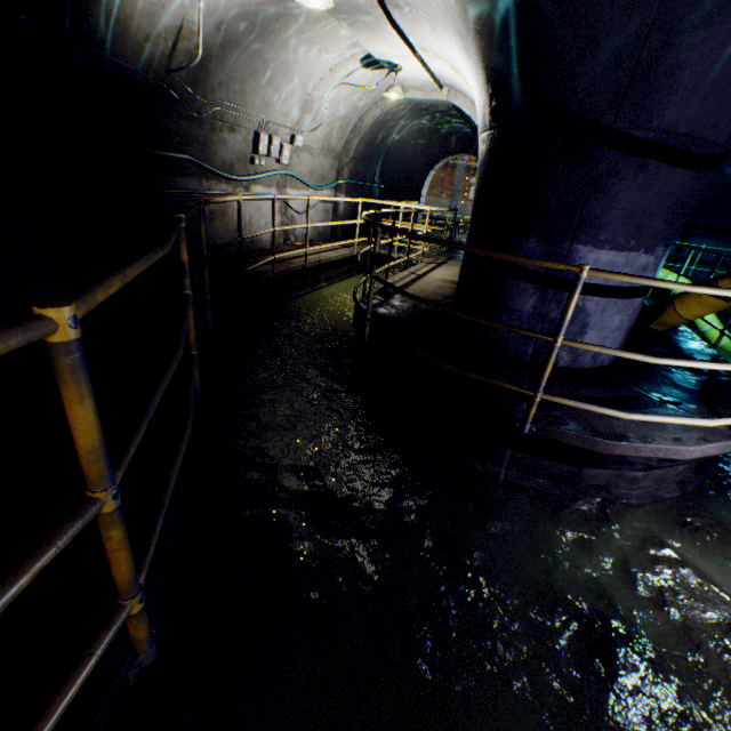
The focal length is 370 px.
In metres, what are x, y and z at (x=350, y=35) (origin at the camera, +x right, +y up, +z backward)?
(-0.27, 5.67, -6.29)

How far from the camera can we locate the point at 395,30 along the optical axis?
18.7ft

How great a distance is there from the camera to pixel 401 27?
19.0 ft

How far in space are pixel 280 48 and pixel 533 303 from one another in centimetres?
593

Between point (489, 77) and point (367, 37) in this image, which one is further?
point (367, 37)

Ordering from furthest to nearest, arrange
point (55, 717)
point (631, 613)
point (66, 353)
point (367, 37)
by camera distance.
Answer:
point (367, 37) > point (631, 613) > point (55, 717) > point (66, 353)

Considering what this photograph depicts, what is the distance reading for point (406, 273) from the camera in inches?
306

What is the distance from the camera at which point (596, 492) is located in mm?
3223

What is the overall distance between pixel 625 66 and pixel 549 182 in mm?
895

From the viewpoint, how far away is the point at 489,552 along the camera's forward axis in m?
2.88

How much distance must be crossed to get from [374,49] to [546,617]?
8.44 meters

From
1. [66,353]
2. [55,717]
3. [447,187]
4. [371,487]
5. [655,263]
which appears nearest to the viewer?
[66,353]

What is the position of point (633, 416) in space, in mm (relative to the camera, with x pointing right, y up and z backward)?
(1972, -374, -2691)

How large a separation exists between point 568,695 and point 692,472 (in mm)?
2928

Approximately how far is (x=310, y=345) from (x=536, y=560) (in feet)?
14.8

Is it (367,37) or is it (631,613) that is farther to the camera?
(367,37)

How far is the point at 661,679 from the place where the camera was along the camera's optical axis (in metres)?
2.07

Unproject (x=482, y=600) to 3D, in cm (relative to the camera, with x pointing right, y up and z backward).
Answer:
(78, -156, -243)

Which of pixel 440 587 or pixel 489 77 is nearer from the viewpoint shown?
pixel 440 587

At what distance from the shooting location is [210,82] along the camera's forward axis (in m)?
5.57

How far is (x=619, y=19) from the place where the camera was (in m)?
2.65

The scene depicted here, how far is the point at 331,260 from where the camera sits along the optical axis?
862 centimetres

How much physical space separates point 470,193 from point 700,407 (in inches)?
1146
